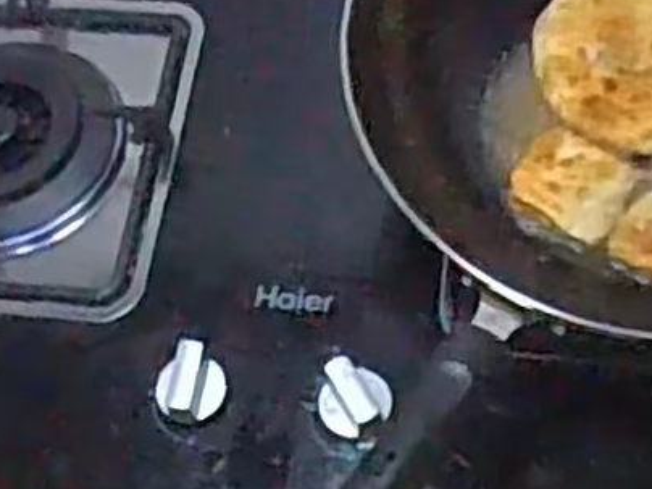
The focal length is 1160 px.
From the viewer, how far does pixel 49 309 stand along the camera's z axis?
0.69 m

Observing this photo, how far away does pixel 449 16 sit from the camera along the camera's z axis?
0.63 m

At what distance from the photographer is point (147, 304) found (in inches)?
26.82

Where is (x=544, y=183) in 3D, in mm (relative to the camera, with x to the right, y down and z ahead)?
(116, -33, 615)

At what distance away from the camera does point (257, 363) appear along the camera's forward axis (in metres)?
0.65

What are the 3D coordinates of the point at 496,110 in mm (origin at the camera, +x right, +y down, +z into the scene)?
(94, -74, 637)

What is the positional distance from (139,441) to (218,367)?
0.06 m

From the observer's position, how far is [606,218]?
605 millimetres

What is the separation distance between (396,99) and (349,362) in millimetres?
144

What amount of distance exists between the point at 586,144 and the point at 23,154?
0.35 metres

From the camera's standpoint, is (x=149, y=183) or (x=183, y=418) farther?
(x=149, y=183)

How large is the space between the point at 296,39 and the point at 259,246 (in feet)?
0.46

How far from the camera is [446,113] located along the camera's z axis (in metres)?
0.63

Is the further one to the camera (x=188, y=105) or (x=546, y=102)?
(x=188, y=105)

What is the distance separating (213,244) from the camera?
2.280 feet

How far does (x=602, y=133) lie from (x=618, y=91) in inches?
1.07

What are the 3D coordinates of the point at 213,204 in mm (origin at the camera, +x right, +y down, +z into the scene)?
(-68, -25, 705)

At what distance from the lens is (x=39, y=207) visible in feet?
2.35

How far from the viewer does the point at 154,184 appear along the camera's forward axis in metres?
0.72

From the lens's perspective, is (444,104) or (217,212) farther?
(217,212)
